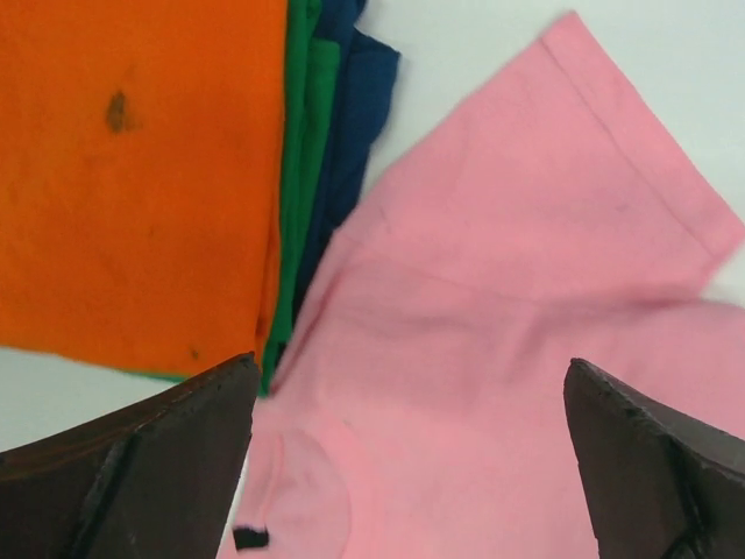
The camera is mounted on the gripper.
In this shot, the vertical image direction of the pink t-shirt at column 527, row 250 with respect to the orange t-shirt at column 110, row 99 is down.
For the dark blue cloth at column 367, row 70 to get to the pink t-shirt at column 527, row 250, it must be dragged across the image to the right.
With the pink t-shirt at column 527, row 250 as the reference, the orange t-shirt at column 110, row 99 lies to the left in the picture.
The pink t-shirt at column 527, row 250 is the target; the vertical direction the dark blue cloth at column 367, row 70 needs to travel in the image is down.
